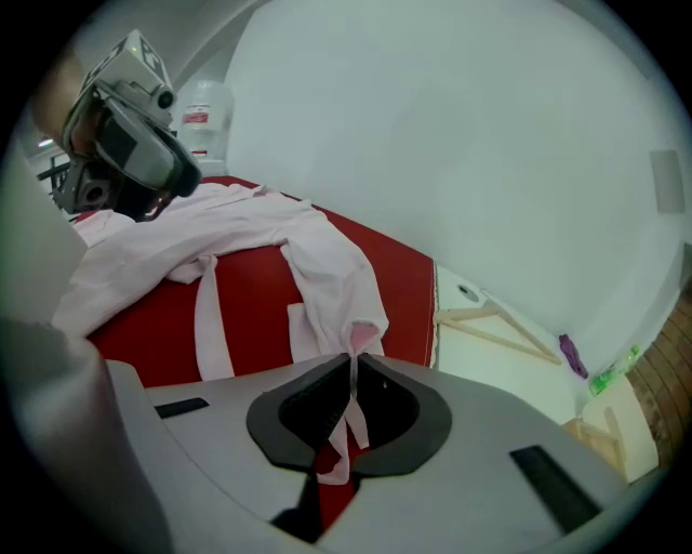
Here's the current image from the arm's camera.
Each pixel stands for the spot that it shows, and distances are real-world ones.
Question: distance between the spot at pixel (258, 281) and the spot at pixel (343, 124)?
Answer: ~581 millimeters

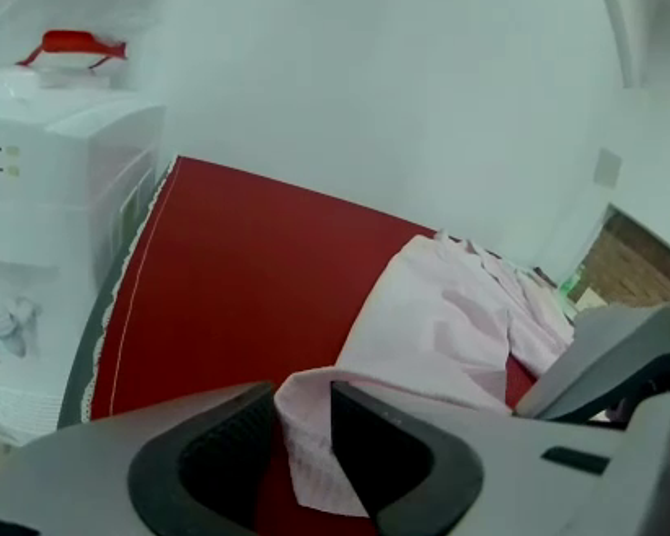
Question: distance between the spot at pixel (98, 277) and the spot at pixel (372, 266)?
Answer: ~271 millimeters

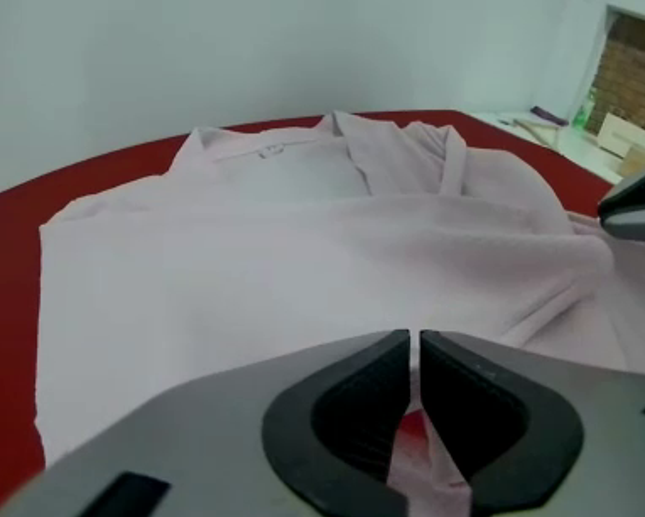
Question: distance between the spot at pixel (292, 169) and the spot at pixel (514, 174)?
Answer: ~250 millimeters

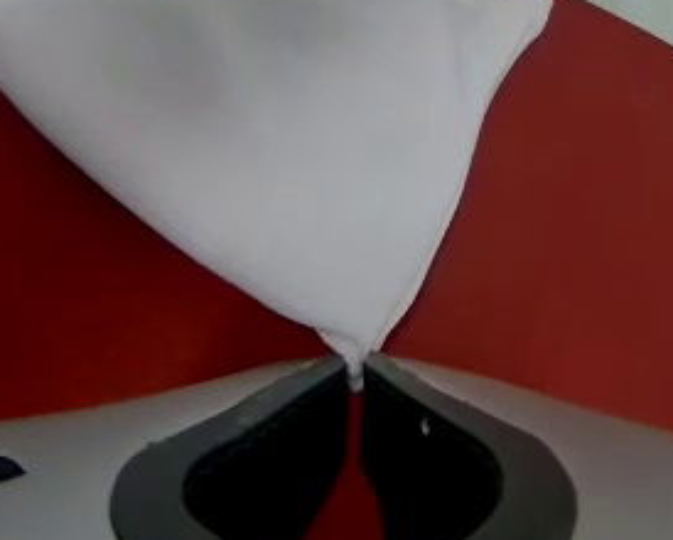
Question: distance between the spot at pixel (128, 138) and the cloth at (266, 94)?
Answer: ~58 millimeters

